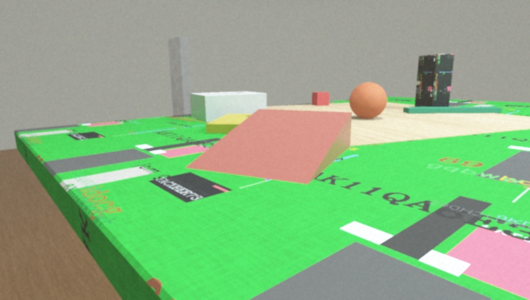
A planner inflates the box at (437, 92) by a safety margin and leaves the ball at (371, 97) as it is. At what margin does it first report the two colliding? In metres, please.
0.148 meters.

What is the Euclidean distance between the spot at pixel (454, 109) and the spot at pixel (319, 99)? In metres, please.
0.274 meters.

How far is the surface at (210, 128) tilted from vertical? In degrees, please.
0°.

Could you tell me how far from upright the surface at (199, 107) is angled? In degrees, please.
0°.

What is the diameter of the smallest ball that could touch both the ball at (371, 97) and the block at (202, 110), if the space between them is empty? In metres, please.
0.133 meters.

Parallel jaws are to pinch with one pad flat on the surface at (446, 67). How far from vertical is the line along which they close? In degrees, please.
90°.

